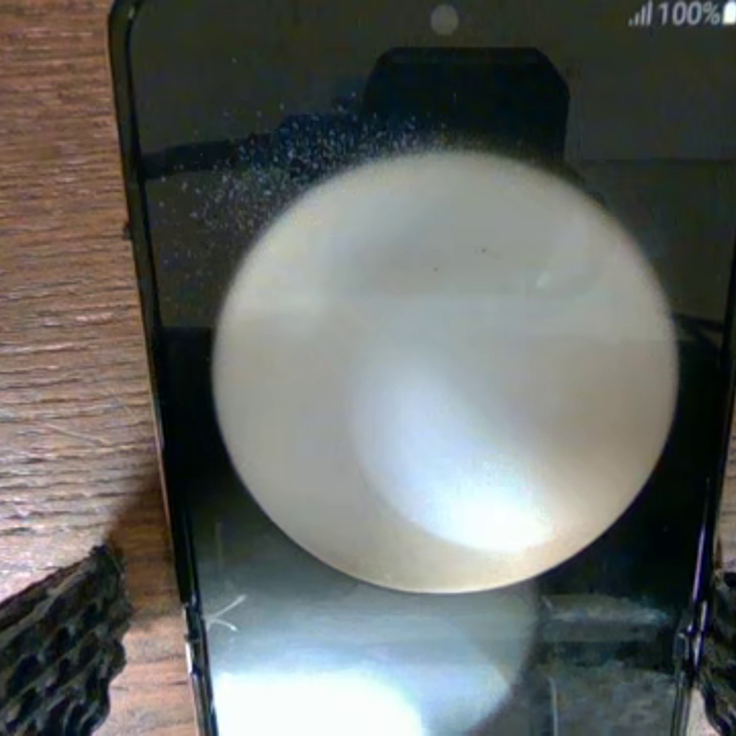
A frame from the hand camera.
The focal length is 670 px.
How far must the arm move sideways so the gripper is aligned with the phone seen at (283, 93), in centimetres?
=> Looks like 1.5 cm left.
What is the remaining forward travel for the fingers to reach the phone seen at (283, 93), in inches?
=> 0.5 in in the pointing direction.
